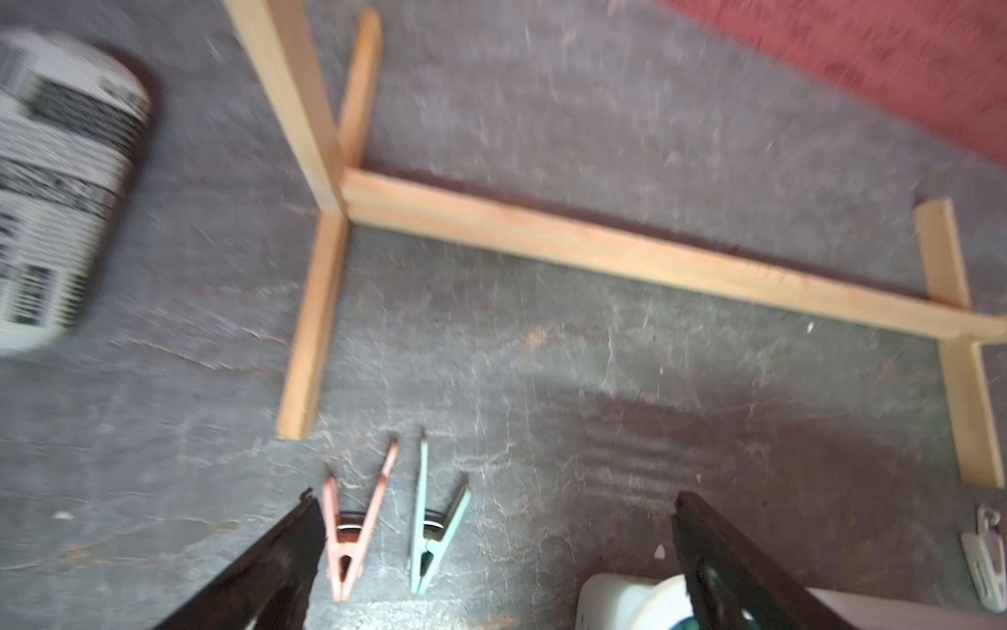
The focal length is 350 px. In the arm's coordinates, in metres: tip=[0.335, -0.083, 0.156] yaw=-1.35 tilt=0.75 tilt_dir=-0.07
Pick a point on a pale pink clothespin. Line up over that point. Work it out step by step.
Pale pink clothespin: at (344, 543)
Spot straight below the gripper: (443, 449)
Gap right in the picture: about -0.055 m
Gap up in the picture: about -0.044 m
Picture right, in the arm's axes = (cos(yaw), sin(yaw)) = (cos(-1.35), sin(-1.35)) = (0.219, -0.976)
Picture up, in the arm's axes = (-sin(yaw), cos(yaw)) = (0.976, 0.219)
Move = gap right * picture right + gap up * picture up = -0.055 * (0.219, -0.976) + (-0.044) * (0.976, 0.219) = (-0.055, 0.044) m
New position = tip + move = (0.335, -0.083) + (-0.055, 0.044) = (0.280, -0.039) m
Length of the move = sqrt((-0.055)^2 + 0.044^2) = 0.070 m
Lined up before the move (within 0.02 m)? 0.070 >= 0.02, so no
